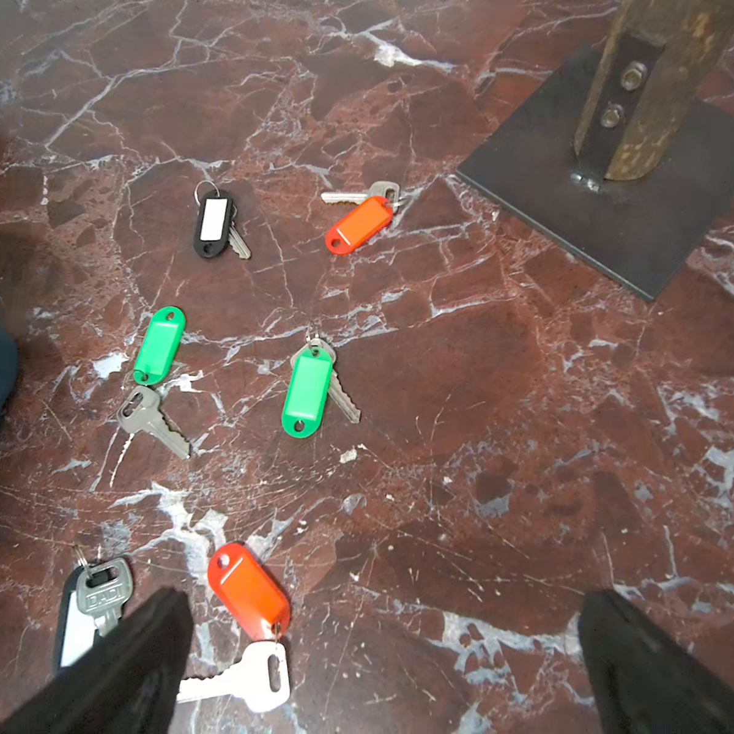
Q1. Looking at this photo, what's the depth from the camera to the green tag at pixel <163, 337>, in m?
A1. 0.249

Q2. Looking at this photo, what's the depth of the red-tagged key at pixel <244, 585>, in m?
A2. 0.198

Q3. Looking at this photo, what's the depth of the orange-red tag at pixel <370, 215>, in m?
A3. 0.265

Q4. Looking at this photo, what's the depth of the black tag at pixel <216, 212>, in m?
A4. 0.276

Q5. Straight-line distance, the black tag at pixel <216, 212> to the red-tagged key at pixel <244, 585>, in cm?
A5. 21.5

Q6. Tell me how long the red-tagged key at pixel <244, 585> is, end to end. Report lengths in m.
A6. 0.049

